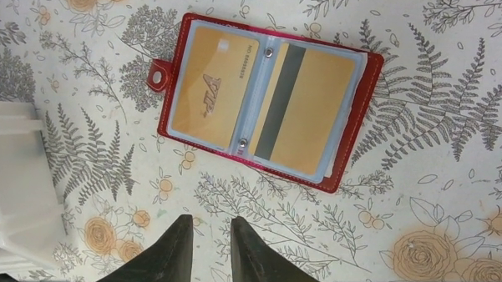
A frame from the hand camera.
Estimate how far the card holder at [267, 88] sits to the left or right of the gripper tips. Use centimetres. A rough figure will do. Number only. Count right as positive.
+4
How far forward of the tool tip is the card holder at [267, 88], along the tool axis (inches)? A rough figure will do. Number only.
6
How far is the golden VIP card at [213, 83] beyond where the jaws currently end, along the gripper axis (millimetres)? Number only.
161
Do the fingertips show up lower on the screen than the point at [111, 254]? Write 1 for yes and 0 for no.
0
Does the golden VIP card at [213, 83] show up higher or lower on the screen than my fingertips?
higher
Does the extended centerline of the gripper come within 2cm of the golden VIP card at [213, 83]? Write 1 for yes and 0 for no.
0
